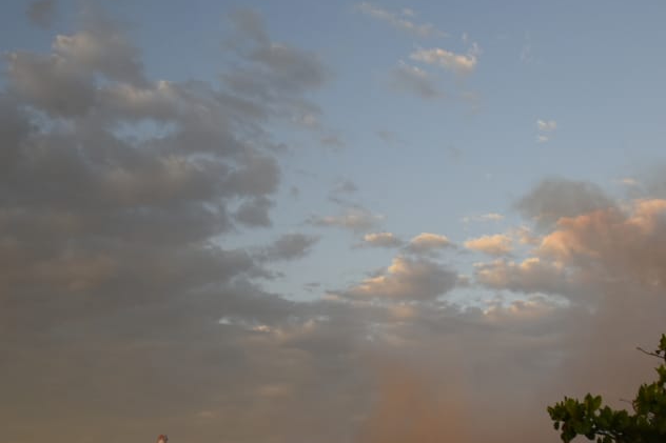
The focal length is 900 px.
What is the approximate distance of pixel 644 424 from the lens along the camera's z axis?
47.6 ft

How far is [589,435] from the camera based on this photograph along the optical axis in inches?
587

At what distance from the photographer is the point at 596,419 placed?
48.5ft

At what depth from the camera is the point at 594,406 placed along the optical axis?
48.8ft

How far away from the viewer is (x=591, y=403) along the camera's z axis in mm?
14905

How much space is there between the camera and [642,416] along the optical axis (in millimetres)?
14664
